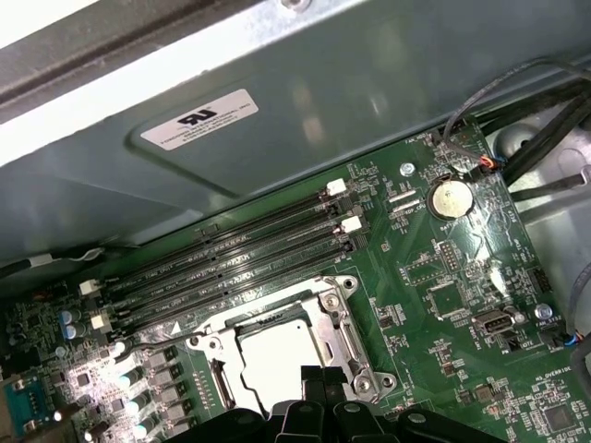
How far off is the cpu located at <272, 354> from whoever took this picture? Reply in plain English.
That's 0.196 m.
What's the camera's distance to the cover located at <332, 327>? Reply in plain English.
Close to 0.192 m.
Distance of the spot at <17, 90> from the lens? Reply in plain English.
Approximately 0.062 m.
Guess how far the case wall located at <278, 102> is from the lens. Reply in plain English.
I'd estimate 0.106 m.
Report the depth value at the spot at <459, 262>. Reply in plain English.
Around 0.193 m.
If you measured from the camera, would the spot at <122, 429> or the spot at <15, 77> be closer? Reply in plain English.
The spot at <15, 77> is closer to the camera.
